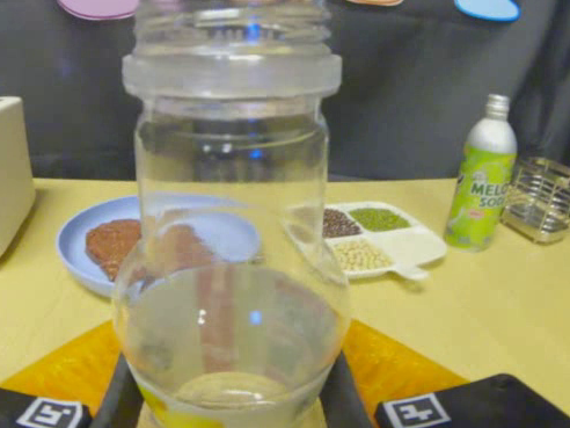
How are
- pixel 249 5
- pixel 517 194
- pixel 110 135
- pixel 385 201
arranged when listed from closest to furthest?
pixel 249 5, pixel 517 194, pixel 385 201, pixel 110 135

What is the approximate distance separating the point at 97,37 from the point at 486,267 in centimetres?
75.5

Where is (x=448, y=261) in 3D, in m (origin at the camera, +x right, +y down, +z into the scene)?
(0.178, 0.063, 0.384)

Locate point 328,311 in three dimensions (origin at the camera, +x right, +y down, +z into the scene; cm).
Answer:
(1.1, 2.9, 9.4)

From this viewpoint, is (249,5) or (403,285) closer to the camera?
(249,5)

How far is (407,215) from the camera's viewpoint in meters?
0.460

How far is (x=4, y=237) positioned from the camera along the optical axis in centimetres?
29.8

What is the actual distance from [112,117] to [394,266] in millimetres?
596

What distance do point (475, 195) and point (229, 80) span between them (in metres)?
0.393

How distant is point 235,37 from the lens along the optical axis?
6.1 cm

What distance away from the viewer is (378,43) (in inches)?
24.93

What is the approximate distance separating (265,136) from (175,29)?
0.029 metres

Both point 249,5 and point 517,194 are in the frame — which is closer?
point 249,5

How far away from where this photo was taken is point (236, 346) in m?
0.084

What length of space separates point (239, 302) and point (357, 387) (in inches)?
1.87

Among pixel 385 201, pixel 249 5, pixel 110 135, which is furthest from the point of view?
pixel 110 135

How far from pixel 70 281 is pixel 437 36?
2.489 feet

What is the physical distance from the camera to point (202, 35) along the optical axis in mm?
60

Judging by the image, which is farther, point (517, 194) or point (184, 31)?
point (517, 194)

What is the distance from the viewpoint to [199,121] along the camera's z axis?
0.217 feet

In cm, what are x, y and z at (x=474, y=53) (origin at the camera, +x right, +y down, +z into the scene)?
(40.4, -35.6, 64.8)

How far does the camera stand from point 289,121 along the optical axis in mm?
70

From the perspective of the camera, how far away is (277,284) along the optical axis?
0.085 metres
